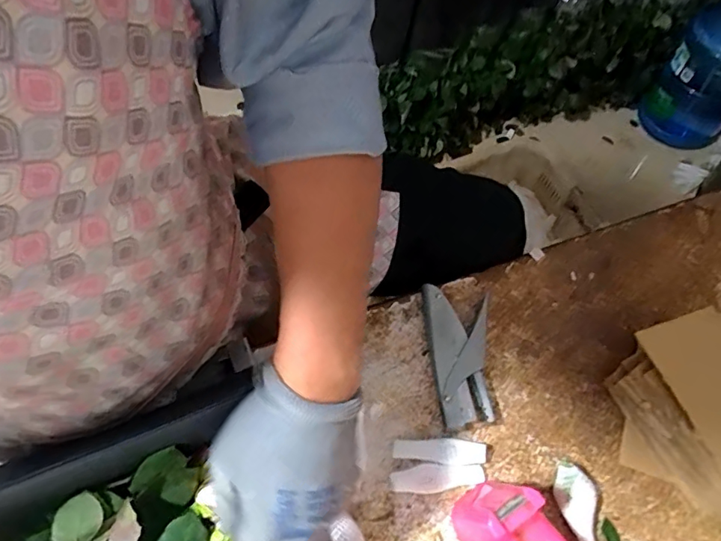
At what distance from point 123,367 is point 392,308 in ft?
0.995

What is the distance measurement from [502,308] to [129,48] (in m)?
0.463

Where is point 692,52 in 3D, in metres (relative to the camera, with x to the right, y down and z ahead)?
(0.911, -0.599, 1.430)

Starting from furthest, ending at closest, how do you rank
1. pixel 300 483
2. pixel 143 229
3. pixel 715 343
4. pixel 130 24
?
pixel 715 343
pixel 300 483
pixel 143 229
pixel 130 24

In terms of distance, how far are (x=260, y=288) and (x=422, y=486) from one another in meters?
0.253

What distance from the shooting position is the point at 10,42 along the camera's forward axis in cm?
17.1

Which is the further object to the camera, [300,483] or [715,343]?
[715,343]

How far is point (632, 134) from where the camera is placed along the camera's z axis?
1.696 meters

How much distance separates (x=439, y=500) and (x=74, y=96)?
0.443m

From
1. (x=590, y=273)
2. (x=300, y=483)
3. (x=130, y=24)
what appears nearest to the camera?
(x=130, y=24)

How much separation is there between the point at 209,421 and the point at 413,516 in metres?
0.225

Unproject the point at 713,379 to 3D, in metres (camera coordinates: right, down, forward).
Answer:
(0.330, 0.101, 0.485)

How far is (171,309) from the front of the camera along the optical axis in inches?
13.92

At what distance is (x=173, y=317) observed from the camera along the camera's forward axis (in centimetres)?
36.1

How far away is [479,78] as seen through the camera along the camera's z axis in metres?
1.437

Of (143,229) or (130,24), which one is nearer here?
(130,24)

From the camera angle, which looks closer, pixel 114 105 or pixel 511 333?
pixel 114 105

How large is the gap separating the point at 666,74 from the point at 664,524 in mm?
1523

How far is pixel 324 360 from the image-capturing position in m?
0.317

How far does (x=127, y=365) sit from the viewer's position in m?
0.342

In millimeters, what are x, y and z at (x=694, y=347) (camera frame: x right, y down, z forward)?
(313, 72, 487)

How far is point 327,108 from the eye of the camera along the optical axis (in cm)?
31.8

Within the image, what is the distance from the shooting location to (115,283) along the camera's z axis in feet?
0.924
